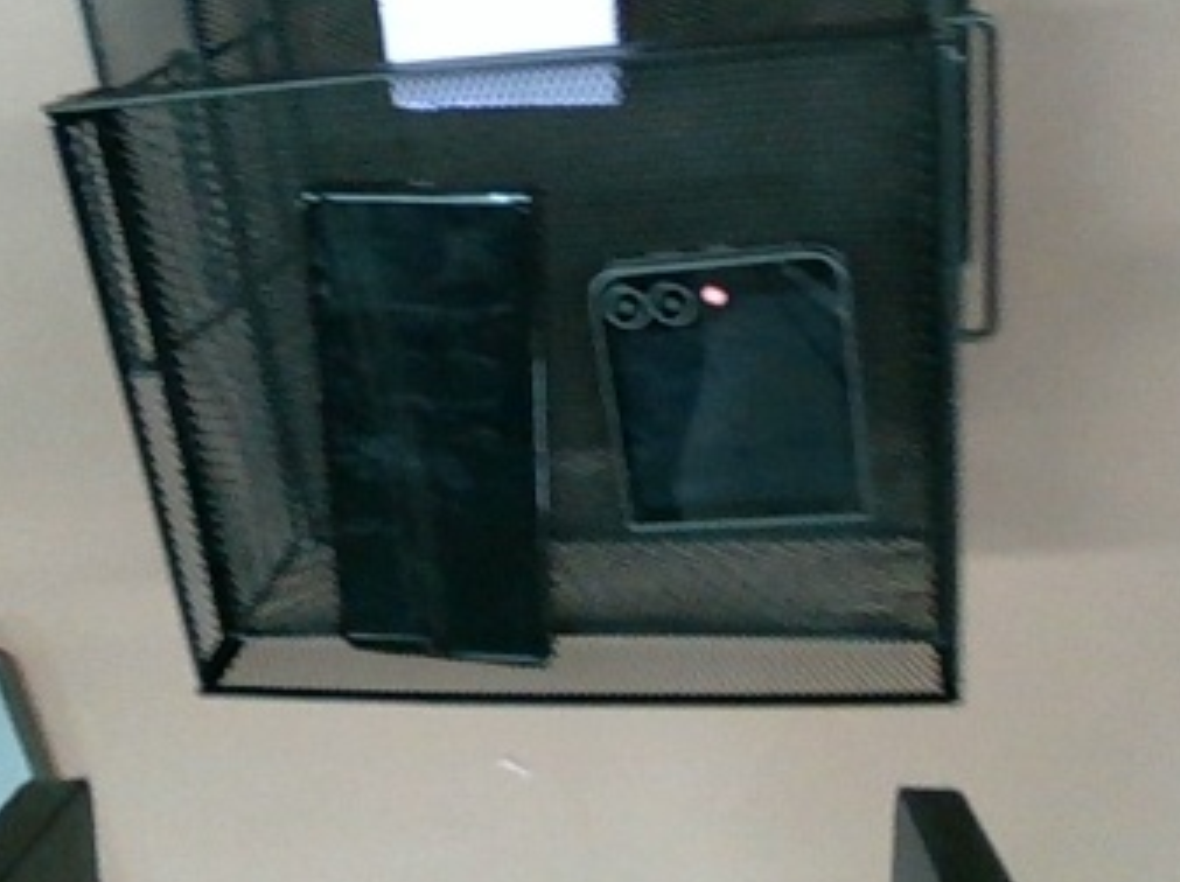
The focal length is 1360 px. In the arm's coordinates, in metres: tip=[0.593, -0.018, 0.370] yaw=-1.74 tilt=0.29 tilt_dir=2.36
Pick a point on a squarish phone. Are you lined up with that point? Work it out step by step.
Squarish phone: at (730, 386)
Spot straight below the gripper: (687, 260)
Gap right in the image ~ 0.013 m
Gap up in the image ~ -0.036 m
Image right, in the arm's axes = (cos(yaw), sin(yaw)) = (cos(-1.74), sin(-1.74)) = (-0.168, -0.986)
Image up, in the arm's axes = (-sin(yaw), cos(yaw)) = (0.986, -0.168)
Move = gap right * image right + gap up * image up = 0.013 * (-0.168, -0.986) + (-0.036) * (0.986, -0.168) = (-0.038, -0.007) m
Goal = tip + move = (0.593, -0.018) + (-0.038, -0.007) = (0.555, -0.025) m
Length of the move = sqrt((-0.038)**2 + (-0.007)**2) = 0.039 m
Lined up (within 0.02 m)? 0.039 >= 0.02, so no
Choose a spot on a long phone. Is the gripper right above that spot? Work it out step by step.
Long phone: at (421, 467)
Spot straight below the gripper: (687, 260)
Gap right in the image ~ -0.080 m
Gap up in the image ~ -0.070 m
Image right, in the arm's axes = (cos(yaw), sin(yaw)) = (cos(-1.74), sin(-1.74)) = (-0.168, -0.986)
Image up, in the arm's axes = (-sin(yaw), cos(yaw)) = (0.986, -0.168)
Move = gap right * image right + gap up * image up = -0.080 * (-0.168, -0.986) + (-0.070) * (0.986, -0.168) = (-0.056, 0.091) m
Goal = tip + move = (0.593, -0.018) + (-0.056, 0.091) = (0.537, 0.073) m
Length of the move = sqrt((-0.056)**2 + 0.091**2) = 0.107 m
Lined up (within 0.02 m)? 0.107 >= 0.02, so no
